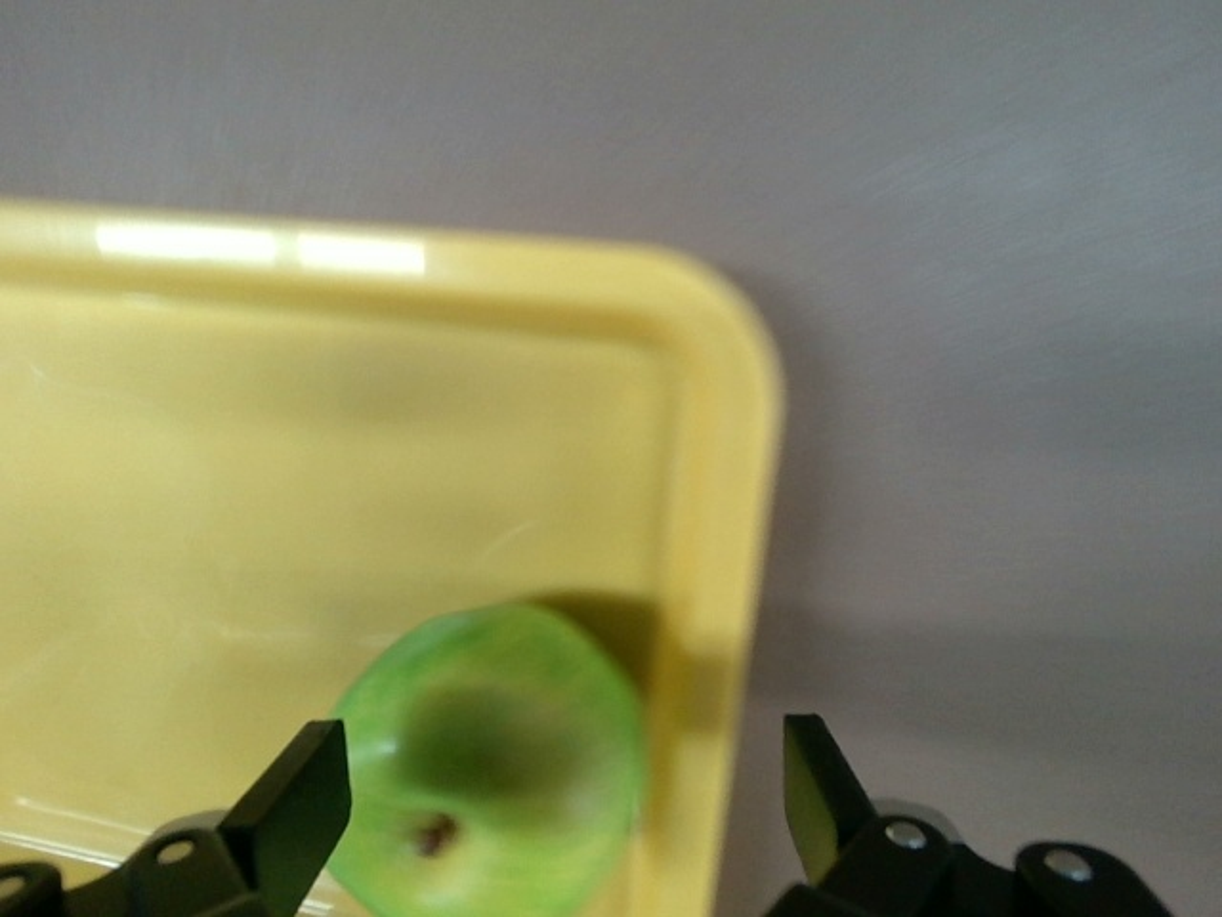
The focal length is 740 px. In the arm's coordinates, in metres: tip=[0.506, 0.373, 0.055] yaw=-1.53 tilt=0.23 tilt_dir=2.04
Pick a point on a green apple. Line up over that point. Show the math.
Green apple: pixel (501, 761)
Going straight down, the gripper lands at: (567, 730)
Offset right in the picture ~ -0.013 m
Offset up in the picture ~ -0.003 m
Picture right, in the arm's axes = (cos(yaw), sin(yaw)) = (cos(-1.53), sin(-1.53)) = (0.041, -0.999)
Picture up, in the arm's axes = (-sin(yaw), cos(yaw)) = (0.999, 0.041)
Move = offset right * picture right + offset up * picture up = -0.013 * (0.041, -0.999) + (-0.003) * (0.999, 0.041) = (-0.004, 0.013) m
Target = tip + move = (0.506, 0.373) + (-0.004, 0.013) = (0.502, 0.386) m
Length of the move = sqrt((-0.004)**2 + 0.013**2) = 0.014 m
Lined up to begin with (within 0.02 m)? 0.014 < 0.02, so yes
